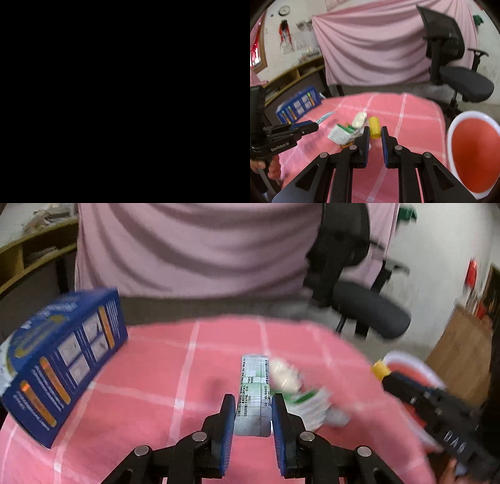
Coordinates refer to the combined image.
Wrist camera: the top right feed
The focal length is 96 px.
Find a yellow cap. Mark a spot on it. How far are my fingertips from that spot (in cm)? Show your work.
Where the fingertips would meet: at (374, 131), depth ~ 12.9 cm
Yellow cap: at (374, 129), depth ~ 12.2 cm
Ahead = object depth - fingertip depth = 12.2 - 12.9 = -0.7 cm
Right of the fingertips ~ 0.0 cm
Down from the fingertips ~ -0.3 cm
Distance = sqrt(ahead**2 + right**2 + down**2) = sqrt((-0.7)**2 + 0.0**2 + (-0.3)**2) = 0.8 cm
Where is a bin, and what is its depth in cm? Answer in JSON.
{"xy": [453, 133], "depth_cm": 17.2}
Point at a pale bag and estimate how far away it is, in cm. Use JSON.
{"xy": [359, 119], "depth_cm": 23.4}
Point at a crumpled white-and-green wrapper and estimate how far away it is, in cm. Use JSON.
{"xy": [342, 134], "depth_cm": 18.9}
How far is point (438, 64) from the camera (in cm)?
38.1
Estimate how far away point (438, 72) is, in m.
0.412
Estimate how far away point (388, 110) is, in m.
0.260
